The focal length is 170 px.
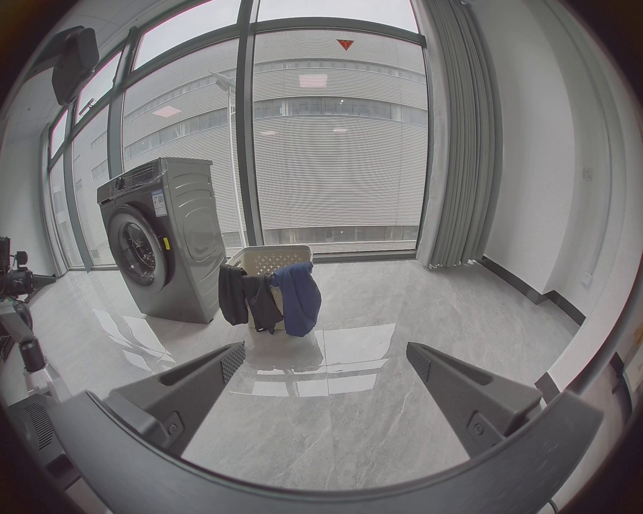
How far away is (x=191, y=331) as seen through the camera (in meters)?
0.752

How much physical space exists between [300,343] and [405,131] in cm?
165.6

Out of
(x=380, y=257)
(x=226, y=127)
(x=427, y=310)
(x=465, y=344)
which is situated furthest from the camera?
(x=380, y=257)

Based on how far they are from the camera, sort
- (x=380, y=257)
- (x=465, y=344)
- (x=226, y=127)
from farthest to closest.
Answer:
(x=380, y=257)
(x=226, y=127)
(x=465, y=344)

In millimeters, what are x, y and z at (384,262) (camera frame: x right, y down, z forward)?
(542, 48, 1455)

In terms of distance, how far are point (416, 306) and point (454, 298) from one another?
0.308 meters

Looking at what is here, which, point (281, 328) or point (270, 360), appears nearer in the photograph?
point (270, 360)

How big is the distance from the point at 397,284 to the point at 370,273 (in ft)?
0.731

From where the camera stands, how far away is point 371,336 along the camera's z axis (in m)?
0.753

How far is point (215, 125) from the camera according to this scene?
3.248 ft

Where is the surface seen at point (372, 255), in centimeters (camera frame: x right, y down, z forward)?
(44.4, -1.0, 148.2)

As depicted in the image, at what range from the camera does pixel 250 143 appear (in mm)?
1065

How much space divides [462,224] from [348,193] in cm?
95.7

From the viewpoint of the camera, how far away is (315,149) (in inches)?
46.24

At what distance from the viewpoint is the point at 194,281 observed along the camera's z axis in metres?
0.708

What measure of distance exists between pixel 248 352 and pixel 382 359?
1.883ft

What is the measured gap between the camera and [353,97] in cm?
101.3

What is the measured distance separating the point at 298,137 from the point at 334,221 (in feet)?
2.336

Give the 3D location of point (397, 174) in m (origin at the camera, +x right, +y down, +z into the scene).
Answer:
(0.621, -0.677, 1.286)

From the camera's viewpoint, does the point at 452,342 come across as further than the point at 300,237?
No

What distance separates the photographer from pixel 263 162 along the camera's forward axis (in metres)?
1.187

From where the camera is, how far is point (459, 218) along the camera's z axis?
110.9cm
